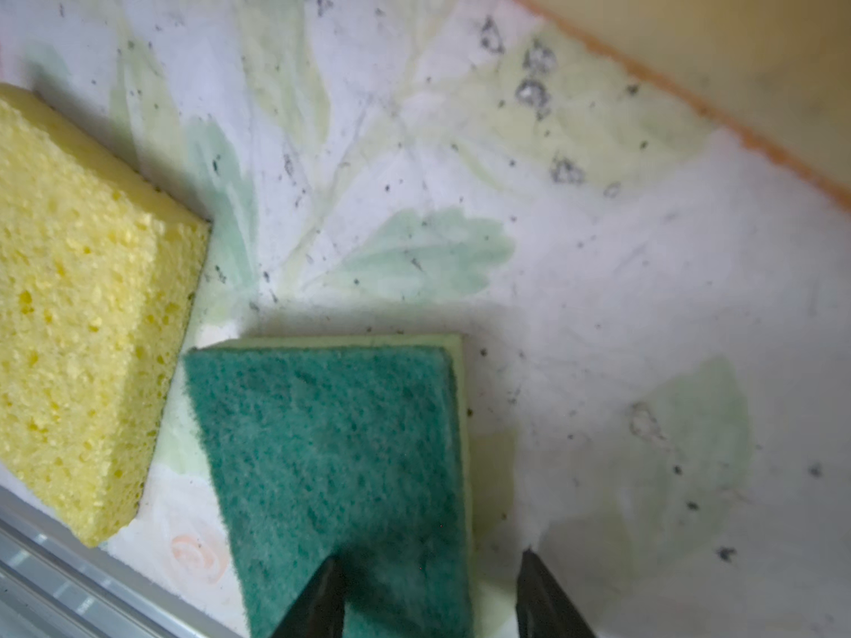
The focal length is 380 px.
Question: How far off is the dark green sponge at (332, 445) from the fingertips in each gripper direction?
Answer: left 21 mm, up 32 mm, forward 7 mm

